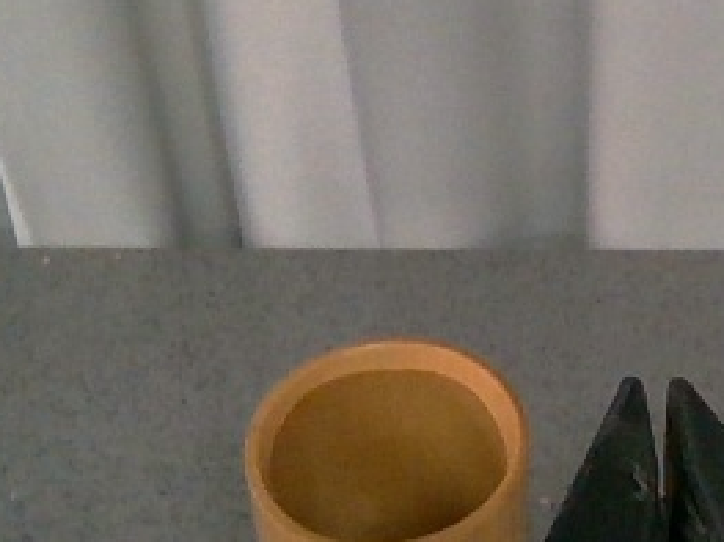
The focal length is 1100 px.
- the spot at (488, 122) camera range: 58.8 cm
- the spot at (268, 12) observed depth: 53.6 cm
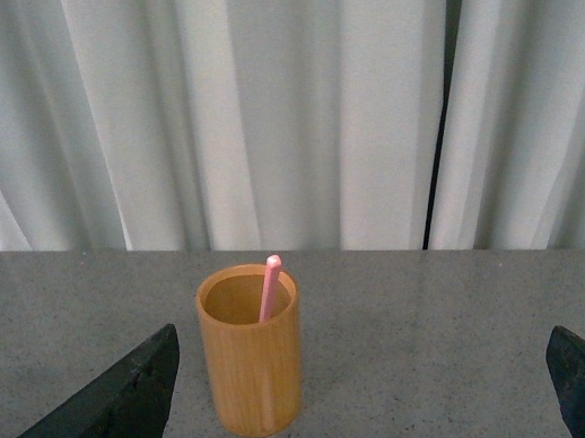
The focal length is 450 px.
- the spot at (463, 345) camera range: 47.5 cm
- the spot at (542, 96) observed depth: 54.5 cm
